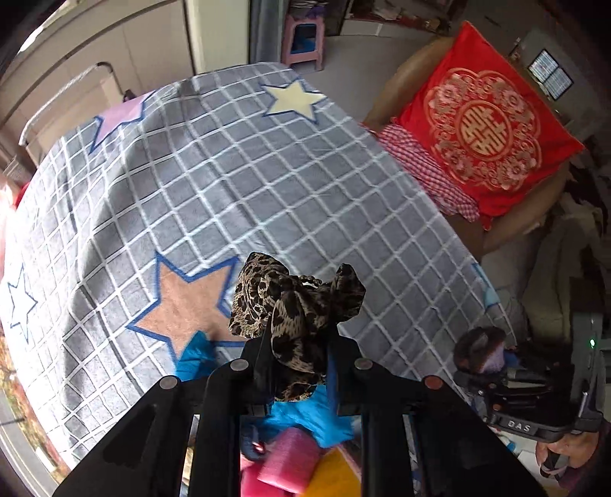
Do you think the leopard-print cloth at (290, 302) or the spot at (320, 167) is closer to the camera?
the leopard-print cloth at (290, 302)
Quick one: depth of the grey checked blanket at (229, 191)?
27.3 centimetres
What is the distance between the camera and the spot at (364, 228)?
28.6 centimetres
I need to know: is the red-checked cloth at (424, 168) over 100 centimetres from the camera?
no
